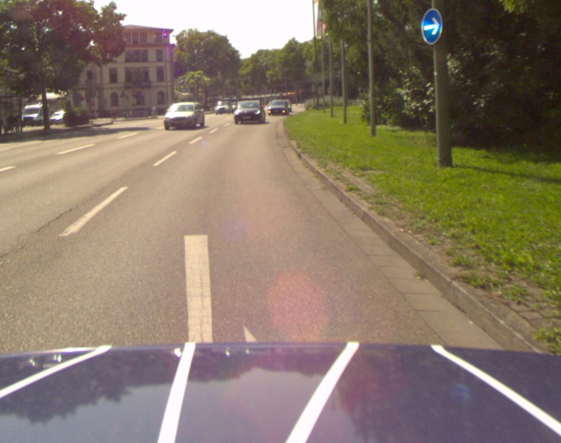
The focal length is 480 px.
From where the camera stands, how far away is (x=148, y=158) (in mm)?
13385

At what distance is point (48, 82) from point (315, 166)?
83.4 feet

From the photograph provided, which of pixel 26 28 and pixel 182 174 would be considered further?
pixel 26 28

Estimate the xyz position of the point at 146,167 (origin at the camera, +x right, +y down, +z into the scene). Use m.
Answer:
(-3.37, -1.28, 11.64)

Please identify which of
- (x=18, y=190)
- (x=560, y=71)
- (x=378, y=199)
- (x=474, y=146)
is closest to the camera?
(x=378, y=199)

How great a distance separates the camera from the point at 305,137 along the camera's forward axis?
55.1ft

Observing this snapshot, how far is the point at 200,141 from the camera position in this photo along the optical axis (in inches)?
731

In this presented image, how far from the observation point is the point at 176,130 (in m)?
24.5

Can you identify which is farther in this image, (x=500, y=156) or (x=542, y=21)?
(x=500, y=156)

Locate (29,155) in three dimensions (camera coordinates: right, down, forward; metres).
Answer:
(-8.51, -2.07, 15.01)

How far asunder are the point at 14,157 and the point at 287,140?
9.59m

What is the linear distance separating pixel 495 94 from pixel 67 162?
10602 millimetres

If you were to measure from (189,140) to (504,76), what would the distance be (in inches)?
468

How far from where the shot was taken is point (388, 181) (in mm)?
8432

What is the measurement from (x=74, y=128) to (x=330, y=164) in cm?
2537

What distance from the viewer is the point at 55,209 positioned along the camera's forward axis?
7.29 m

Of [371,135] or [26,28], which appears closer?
[371,135]

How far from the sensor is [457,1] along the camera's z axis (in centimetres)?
1012

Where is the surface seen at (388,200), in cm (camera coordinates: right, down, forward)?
(140, -34, 707)

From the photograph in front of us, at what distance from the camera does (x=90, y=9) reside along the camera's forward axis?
28315 millimetres

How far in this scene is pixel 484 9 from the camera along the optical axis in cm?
1017

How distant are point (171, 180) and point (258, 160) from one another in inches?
133

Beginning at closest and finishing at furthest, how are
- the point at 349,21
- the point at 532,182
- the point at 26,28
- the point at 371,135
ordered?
the point at 532,182 < the point at 371,135 < the point at 349,21 < the point at 26,28
